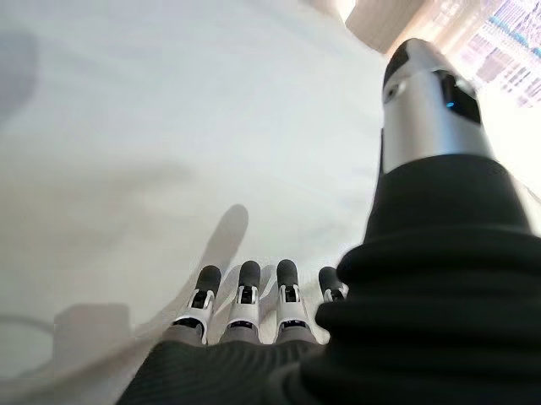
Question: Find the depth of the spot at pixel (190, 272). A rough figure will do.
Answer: The spot at pixel (190, 272) sits about 160 mm away.

